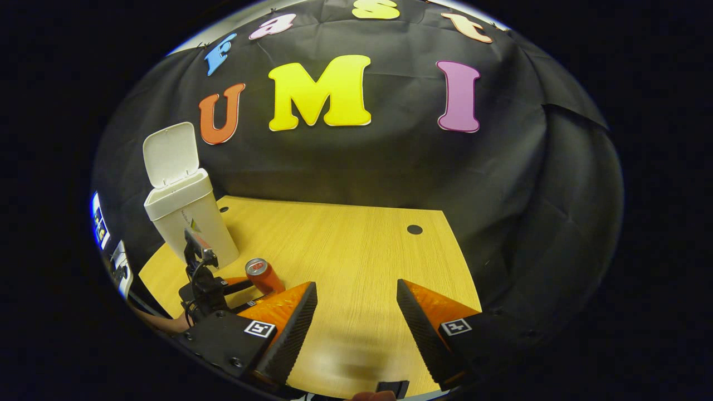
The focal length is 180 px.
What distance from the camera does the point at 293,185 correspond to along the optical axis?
2.235ft

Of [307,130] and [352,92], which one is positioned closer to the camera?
[352,92]

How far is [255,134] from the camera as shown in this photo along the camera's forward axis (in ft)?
1.810

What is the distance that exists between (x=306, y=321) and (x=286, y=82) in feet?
2.330

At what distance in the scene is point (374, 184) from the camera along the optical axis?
65.3 cm

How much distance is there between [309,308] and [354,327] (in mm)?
257

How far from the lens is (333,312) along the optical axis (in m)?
0.320

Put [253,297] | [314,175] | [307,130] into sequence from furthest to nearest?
[314,175]
[307,130]
[253,297]

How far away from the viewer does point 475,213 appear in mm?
678

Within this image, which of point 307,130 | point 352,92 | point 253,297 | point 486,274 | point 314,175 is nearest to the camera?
point 253,297

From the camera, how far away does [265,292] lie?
0.305 m

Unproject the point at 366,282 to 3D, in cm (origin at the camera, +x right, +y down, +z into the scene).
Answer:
(2.2, 21.4, 40.2)

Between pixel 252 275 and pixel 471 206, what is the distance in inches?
31.83

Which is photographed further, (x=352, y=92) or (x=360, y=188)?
(x=360, y=188)

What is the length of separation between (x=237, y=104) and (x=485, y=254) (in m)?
1.496

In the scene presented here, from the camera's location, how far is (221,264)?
1.263ft

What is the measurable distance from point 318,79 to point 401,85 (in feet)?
0.878

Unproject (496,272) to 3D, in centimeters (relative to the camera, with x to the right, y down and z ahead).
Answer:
(83.1, 45.0, 75.8)

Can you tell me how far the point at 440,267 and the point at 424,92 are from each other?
60.4 centimetres

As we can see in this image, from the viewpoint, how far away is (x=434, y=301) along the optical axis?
10.2 cm

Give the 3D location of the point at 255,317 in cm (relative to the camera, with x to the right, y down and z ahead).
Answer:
(-6.4, 7.9, 7.6)

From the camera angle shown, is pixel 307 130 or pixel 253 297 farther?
pixel 307 130

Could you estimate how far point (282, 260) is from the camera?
0.454m
